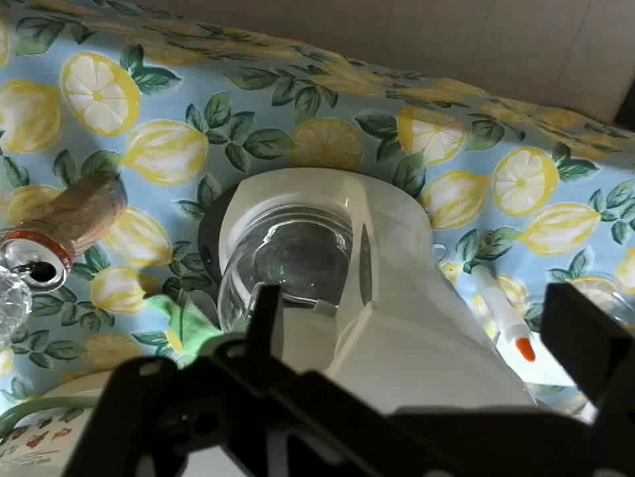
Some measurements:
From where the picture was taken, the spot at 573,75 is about 123.5cm away.
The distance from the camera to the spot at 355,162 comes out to 52.4cm.
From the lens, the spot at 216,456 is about 27.7cm away.
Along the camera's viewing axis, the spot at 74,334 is 62.8cm out.
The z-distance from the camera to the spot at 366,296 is 29.0cm.
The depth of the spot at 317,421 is 8.5cm.
